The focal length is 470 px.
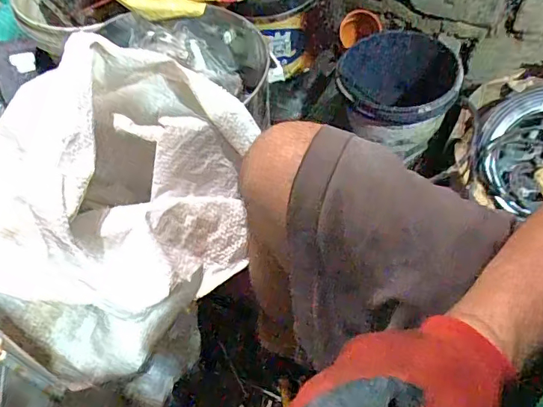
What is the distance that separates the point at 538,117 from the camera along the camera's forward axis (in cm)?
85.0

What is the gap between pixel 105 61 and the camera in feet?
1.837

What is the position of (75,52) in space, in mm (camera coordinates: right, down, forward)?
(-230, -178, 557)

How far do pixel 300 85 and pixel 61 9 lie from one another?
0.495 m

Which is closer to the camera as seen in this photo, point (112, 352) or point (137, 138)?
point (112, 352)

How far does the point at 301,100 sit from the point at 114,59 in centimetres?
56.1

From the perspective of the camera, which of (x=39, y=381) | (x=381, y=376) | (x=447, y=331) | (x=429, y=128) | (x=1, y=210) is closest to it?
(x=381, y=376)

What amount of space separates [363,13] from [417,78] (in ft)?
0.579

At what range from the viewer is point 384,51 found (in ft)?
3.114

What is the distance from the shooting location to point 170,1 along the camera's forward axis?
0.727 m

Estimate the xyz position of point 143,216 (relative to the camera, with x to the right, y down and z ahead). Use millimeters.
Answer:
(-142, 15, 525)

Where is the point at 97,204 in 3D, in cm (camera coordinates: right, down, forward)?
(-26.3, 0.1, 71.7)

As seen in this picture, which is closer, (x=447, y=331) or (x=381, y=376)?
(x=381, y=376)

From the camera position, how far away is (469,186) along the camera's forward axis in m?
0.834

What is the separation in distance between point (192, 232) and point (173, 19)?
14.61 inches

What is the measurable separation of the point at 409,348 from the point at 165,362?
57.4cm

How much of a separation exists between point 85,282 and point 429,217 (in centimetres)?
31.8

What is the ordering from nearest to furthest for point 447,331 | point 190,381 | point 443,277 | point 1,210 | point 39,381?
point 447,331 < point 443,277 < point 39,381 < point 1,210 < point 190,381

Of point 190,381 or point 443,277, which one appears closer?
point 443,277

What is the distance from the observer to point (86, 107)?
0.522 metres

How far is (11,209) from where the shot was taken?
1.744ft

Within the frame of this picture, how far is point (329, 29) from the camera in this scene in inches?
35.68

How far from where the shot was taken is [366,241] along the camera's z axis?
382 millimetres
